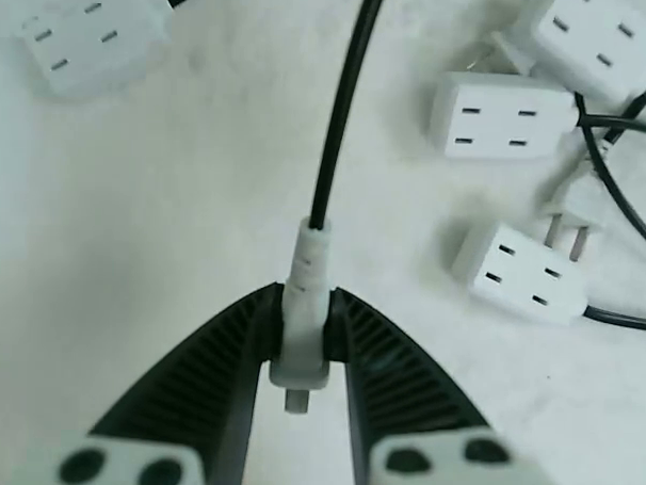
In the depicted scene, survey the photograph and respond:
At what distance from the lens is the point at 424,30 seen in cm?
20.3

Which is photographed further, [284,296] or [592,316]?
[592,316]

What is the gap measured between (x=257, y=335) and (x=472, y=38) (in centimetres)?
16.1

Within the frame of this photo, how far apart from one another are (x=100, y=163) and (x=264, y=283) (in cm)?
8.4

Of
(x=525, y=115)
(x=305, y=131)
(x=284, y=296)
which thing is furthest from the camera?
(x=305, y=131)

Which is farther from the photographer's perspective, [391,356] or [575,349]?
[575,349]

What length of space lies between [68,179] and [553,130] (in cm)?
19.6

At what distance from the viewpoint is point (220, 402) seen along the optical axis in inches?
3.56

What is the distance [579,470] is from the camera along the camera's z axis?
0.216 metres

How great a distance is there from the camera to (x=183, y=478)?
0.070 m

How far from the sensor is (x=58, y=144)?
7.85 inches

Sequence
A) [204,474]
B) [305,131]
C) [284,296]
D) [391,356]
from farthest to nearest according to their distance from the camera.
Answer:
[305,131] > [284,296] > [391,356] > [204,474]

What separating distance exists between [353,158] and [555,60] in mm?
85

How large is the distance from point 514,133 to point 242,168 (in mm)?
110

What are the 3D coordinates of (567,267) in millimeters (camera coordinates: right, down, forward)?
(98, 10, 192)

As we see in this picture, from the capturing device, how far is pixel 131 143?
0.201m

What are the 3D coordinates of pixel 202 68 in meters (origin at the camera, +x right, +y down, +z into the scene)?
(-0.050, -0.072, 0.200)

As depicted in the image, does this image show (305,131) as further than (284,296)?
Yes

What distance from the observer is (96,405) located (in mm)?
206

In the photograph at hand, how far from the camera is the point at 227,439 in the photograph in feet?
0.276

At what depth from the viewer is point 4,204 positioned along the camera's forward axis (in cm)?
20.0

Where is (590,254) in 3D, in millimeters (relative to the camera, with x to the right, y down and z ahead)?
(118, 5, 211)

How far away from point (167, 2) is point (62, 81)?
0.173 feet
